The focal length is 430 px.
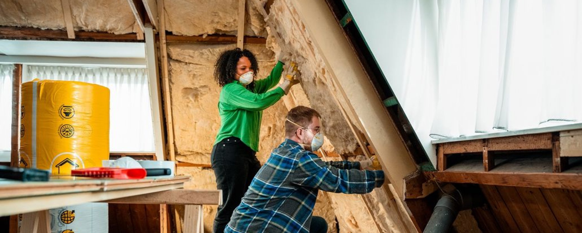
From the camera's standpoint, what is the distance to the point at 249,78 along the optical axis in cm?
274

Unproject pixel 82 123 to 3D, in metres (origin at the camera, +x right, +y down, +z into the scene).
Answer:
(-0.91, 0.03, 1.89)

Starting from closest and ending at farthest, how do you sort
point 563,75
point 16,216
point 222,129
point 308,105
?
point 563,75, point 222,129, point 308,105, point 16,216

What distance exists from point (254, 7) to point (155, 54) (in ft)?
3.04

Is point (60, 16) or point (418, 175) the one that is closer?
point (418, 175)

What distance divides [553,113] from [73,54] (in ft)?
13.7

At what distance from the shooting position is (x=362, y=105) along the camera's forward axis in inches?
78.2

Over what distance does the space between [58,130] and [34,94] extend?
17 cm

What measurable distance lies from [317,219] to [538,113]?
147 centimetres

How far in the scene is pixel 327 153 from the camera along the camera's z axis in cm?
340

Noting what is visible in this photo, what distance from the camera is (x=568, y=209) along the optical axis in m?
1.50

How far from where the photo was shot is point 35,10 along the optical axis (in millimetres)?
3498

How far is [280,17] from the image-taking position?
9.64 feet

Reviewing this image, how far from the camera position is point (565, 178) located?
3.76ft

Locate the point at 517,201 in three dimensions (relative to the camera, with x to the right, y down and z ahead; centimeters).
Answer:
(90, 34, 172)

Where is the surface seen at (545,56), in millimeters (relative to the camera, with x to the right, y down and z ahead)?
(669, -158, 1138)

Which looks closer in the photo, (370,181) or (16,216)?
(370,181)

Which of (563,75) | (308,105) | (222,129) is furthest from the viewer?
(308,105)

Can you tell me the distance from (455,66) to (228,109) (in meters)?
1.50

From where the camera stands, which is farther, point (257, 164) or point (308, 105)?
point (308, 105)

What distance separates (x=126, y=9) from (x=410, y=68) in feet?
8.60

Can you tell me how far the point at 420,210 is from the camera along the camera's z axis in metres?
2.01

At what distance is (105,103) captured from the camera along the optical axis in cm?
204
